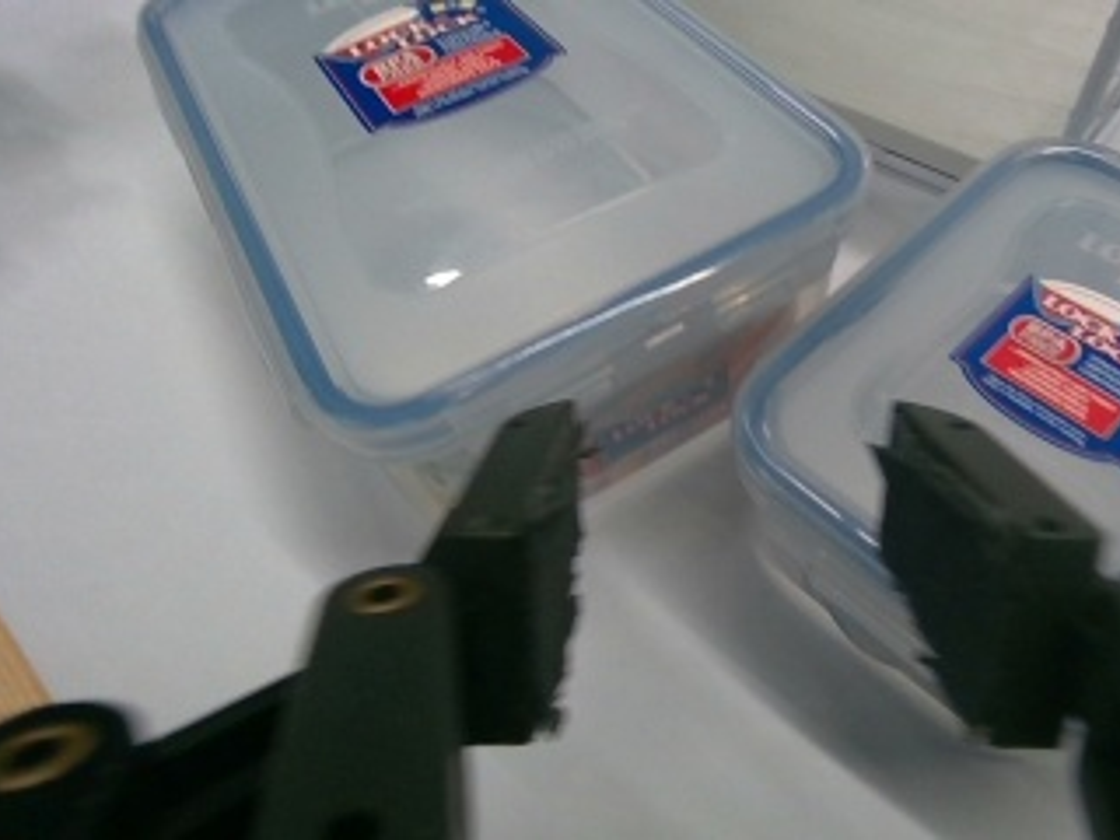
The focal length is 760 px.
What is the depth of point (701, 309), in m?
0.157
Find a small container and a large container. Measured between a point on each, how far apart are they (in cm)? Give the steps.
Small container: pixel (1118, 369), depth ≈ 14.2 cm
Large container: pixel (505, 194), depth ≈ 16.5 cm
Difference in the image plane ≈ 12.6 cm
Depth difference = 16.5 - 14.2 = 2.3 cm
Total distance = sqrt(difference in the image plane^2 + depth difference^2) = sqrt(12.6^2 + 2.3^2) = 12.8 cm
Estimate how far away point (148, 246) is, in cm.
26.5
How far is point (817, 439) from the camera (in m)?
0.141
